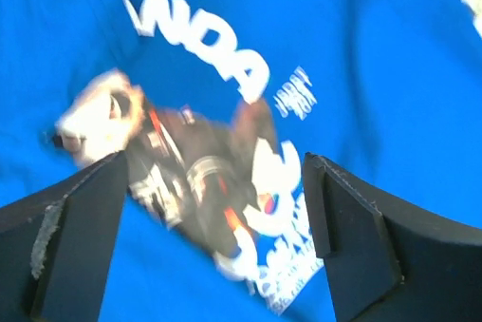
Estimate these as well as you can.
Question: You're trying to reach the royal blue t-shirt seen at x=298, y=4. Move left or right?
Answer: right

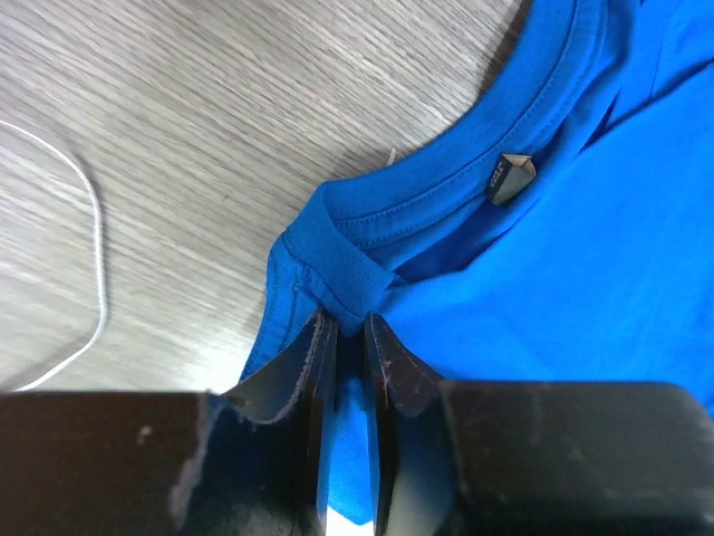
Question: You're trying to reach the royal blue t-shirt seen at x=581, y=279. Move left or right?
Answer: right

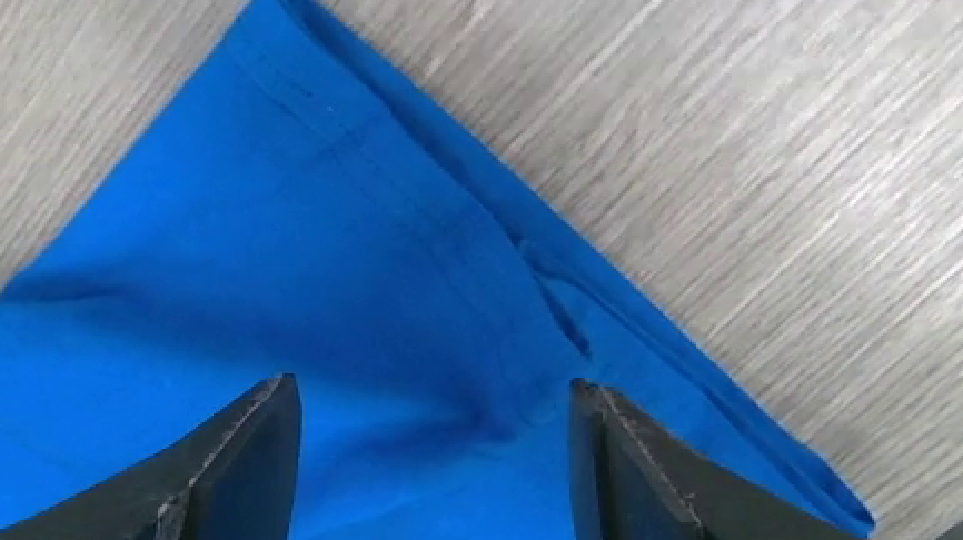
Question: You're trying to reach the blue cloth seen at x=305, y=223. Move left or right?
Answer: left

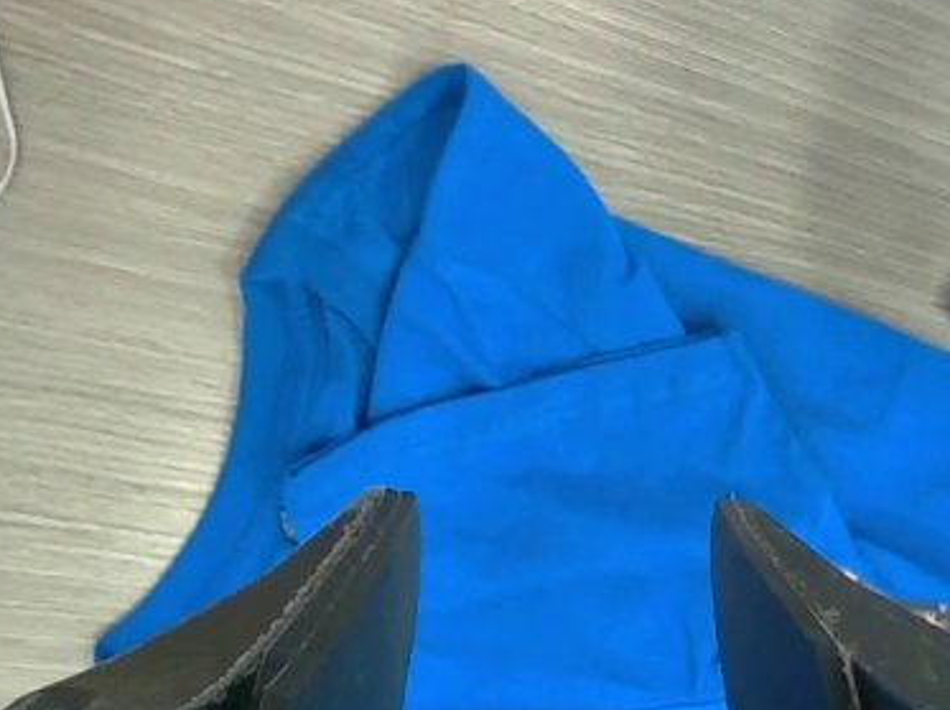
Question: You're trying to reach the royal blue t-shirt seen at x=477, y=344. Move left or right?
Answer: left

